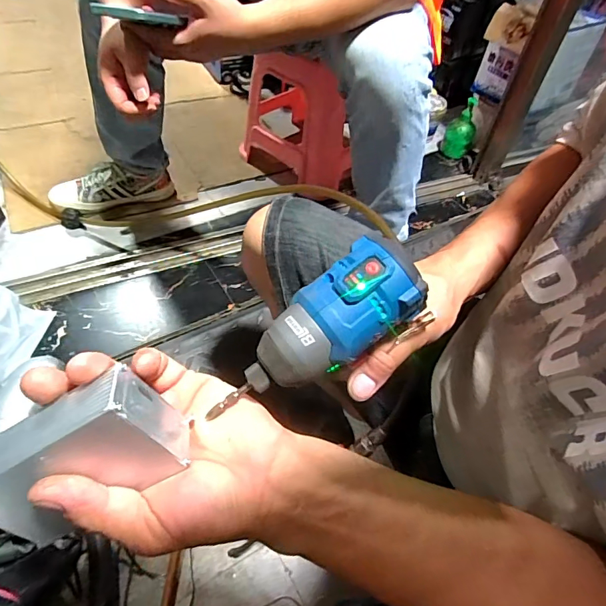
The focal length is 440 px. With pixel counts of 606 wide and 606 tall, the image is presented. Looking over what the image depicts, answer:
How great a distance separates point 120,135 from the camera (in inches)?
34.62

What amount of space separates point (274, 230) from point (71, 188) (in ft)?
2.39

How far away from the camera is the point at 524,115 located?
1153mm

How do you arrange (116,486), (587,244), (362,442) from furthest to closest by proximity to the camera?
(362,442)
(587,244)
(116,486)

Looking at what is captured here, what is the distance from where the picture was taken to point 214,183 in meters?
1.12

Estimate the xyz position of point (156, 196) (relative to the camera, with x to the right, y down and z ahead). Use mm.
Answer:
(-348, -255, 1038)

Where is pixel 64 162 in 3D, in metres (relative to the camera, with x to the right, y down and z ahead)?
(-0.611, -0.361, 1.117)

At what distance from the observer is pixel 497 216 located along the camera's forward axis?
15.01 inches

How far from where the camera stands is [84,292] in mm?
862

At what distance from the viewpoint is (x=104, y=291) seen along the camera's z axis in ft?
2.86

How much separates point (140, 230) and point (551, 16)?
41.13 inches

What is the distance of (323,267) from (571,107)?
1.35 m

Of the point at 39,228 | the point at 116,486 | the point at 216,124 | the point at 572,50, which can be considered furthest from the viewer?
the point at 216,124

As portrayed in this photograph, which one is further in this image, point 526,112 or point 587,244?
point 526,112

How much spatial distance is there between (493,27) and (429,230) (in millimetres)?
553

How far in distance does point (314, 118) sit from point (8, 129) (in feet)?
2.79

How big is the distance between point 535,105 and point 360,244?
1.15m

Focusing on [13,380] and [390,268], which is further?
[13,380]

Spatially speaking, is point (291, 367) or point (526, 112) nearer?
point (291, 367)

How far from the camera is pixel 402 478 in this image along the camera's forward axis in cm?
28.0

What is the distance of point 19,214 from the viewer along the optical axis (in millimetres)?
968

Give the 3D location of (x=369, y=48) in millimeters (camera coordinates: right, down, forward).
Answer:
(92, -355, 606)

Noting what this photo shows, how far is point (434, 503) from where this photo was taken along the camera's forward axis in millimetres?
266
